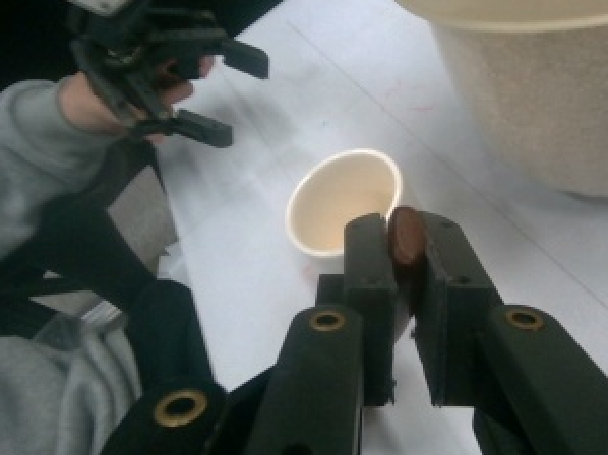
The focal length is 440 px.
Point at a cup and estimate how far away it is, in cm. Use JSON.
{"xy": [346, 200], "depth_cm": 24.9}
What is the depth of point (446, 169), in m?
0.290
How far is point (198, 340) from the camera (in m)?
0.373
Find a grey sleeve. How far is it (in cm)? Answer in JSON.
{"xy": [21, 173], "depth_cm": 39.7}
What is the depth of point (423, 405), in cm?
21.7
